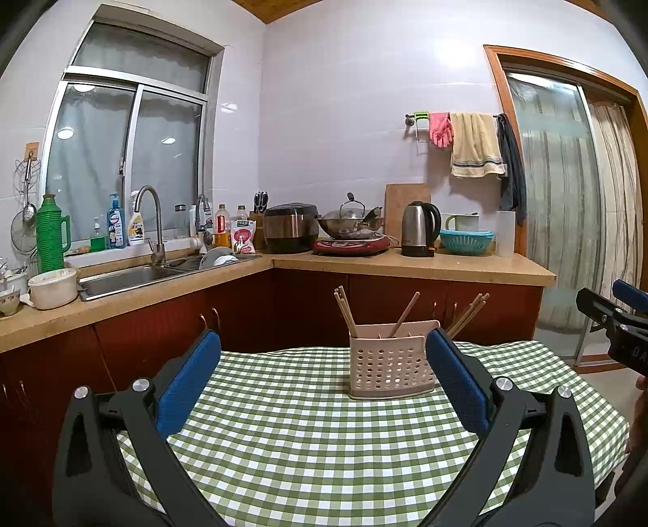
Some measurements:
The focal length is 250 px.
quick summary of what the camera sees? Two black gripper arms with blue pads reach over a green-and-white checked tablecloth towards a pale perforated holder with wooden sticks in it, with a sink, kettle and cookware on the counter behind.
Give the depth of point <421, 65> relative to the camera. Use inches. It's roughly 43.1 inches from the lens.
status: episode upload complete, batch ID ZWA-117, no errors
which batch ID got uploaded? batch ZWA-117
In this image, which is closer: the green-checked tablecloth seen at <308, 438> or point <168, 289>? The green-checked tablecloth seen at <308, 438> is nearer.
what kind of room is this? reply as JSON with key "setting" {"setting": "kitchen"}
